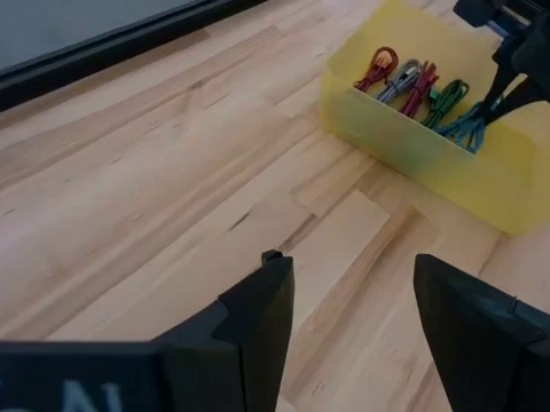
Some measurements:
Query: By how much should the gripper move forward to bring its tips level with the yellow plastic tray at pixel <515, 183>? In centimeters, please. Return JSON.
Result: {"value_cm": 20.7}
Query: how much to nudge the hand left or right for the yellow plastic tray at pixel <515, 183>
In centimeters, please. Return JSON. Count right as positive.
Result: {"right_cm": 15.0}
